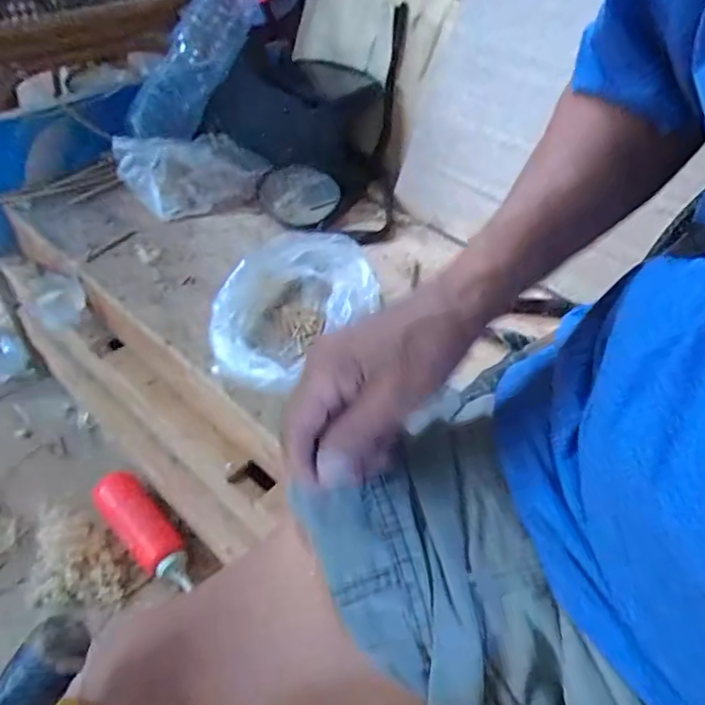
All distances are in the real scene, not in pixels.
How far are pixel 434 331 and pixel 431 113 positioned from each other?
0.474 metres

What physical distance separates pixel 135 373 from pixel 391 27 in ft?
1.773

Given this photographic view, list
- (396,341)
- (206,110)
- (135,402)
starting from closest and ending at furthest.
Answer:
(396,341) < (135,402) < (206,110)

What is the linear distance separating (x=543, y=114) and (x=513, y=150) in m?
0.046

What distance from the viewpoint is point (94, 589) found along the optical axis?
603mm

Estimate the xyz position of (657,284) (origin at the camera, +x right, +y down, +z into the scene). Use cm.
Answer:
(15.7, -3.5, 27.9)

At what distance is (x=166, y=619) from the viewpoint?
0.287 meters

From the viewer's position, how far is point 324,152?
74.6cm

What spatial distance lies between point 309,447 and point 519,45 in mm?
531

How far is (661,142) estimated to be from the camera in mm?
294

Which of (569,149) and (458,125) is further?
(458,125)

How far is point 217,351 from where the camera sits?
1.447ft

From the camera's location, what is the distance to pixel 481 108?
609mm

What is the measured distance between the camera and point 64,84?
96.2 centimetres

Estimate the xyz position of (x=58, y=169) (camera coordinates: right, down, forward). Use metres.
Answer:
(-0.356, -0.221, 0.656)

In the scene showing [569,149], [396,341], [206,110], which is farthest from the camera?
[206,110]

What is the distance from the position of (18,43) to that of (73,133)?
0.739ft

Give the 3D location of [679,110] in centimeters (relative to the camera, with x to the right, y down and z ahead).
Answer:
(16.7, -12.4, 28.0)

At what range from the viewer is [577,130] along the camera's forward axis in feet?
1.000

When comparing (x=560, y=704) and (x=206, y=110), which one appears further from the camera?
(x=206, y=110)

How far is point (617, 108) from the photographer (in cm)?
29.0

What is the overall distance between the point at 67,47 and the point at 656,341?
85.1 centimetres
